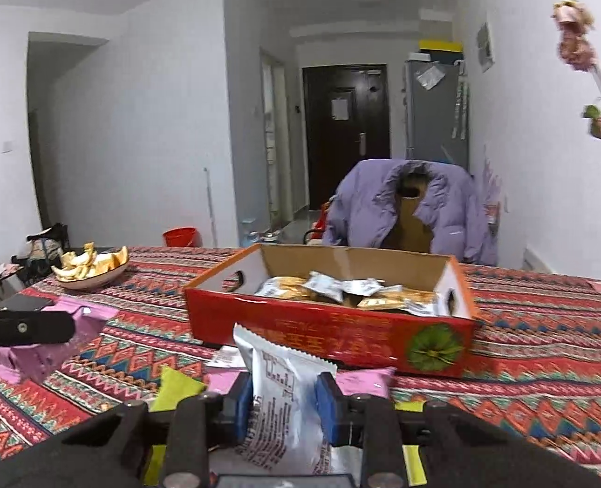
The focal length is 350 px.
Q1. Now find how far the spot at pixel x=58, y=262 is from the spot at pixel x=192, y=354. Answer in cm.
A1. 216.3 centimetres

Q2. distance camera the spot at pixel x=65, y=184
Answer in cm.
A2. 339.9 centimetres

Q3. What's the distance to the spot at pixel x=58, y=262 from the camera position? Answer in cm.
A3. 194.4 centimetres

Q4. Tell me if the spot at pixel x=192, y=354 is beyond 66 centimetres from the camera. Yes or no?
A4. no

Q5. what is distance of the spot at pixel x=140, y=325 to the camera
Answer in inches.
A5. 18.2 inches

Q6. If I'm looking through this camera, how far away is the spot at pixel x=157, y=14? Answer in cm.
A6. 255.9 centimetres

